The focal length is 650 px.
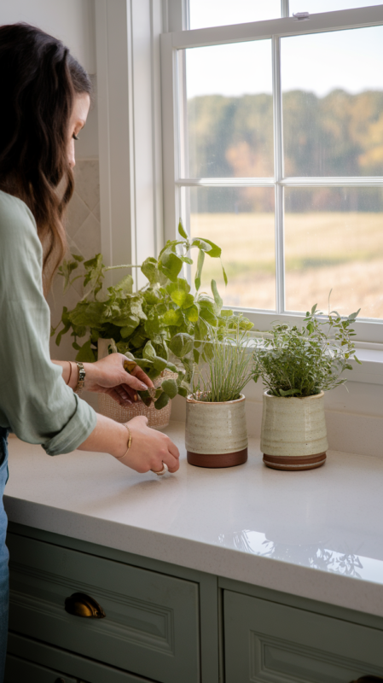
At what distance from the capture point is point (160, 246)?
1.73 metres

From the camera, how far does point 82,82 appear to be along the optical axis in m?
1.03

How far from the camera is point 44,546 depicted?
1176 millimetres

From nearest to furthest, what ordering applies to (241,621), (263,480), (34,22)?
(241,621), (263,480), (34,22)

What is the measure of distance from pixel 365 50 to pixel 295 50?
6.5 inches

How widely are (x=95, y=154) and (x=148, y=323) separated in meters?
0.50

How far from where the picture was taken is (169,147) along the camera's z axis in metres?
1.70

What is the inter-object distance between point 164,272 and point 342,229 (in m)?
0.42

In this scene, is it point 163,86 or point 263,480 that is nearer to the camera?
point 263,480

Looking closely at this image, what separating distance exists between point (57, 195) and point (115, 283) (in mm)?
695

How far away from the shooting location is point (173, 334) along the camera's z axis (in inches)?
58.7

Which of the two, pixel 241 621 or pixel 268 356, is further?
pixel 268 356

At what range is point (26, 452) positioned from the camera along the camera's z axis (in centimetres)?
148

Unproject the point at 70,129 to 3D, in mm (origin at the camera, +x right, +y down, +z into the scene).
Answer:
(-185, -323, 993)

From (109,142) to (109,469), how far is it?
81 cm

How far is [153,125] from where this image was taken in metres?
1.67

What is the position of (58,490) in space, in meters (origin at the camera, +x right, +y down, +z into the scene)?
(-0.25, 0.28, 1.23)

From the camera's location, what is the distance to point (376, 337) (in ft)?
4.82

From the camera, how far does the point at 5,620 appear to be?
106cm

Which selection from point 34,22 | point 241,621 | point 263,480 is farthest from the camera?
point 34,22

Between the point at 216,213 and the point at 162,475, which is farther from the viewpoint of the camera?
the point at 216,213

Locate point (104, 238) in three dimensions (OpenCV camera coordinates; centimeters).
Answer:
(-22, -26, 167)

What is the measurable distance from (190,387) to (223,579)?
1.55 ft
